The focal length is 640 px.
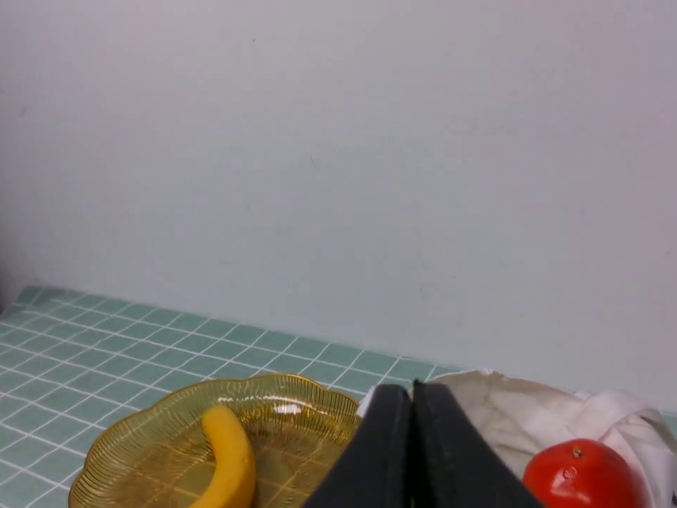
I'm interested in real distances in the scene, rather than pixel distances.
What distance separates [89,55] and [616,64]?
536 millimetres

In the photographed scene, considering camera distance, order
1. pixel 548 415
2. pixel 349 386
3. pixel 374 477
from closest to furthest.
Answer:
1. pixel 374 477
2. pixel 548 415
3. pixel 349 386

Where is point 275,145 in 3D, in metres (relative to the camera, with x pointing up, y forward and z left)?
(0.109, 0.652, 0.063)

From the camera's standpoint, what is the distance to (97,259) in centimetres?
83.5

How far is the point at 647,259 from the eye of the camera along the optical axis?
0.533 metres

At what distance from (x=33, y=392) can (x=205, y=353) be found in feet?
0.559

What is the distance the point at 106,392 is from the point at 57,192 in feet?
0.960

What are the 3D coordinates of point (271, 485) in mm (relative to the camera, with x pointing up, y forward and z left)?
(-178, 495, 51)

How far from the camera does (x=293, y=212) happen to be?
67.5 centimetres

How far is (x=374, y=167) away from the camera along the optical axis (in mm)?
613

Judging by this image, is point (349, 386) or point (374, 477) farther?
point (349, 386)

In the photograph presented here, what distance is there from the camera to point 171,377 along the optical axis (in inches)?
26.62

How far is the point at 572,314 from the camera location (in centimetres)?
58.3

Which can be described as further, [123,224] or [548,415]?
[123,224]

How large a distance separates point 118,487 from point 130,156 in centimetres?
38.7

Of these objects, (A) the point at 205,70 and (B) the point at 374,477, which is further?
(A) the point at 205,70

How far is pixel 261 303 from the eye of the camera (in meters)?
0.745

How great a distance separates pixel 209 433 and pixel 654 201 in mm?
406

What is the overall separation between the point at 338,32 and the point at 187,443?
379 mm

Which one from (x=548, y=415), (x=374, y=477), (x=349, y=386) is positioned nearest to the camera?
(x=374, y=477)

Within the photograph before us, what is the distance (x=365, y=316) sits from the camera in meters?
0.688

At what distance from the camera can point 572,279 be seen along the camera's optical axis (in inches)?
22.43

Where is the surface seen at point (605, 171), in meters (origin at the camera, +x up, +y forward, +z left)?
(0.068, 0.520, -0.221)
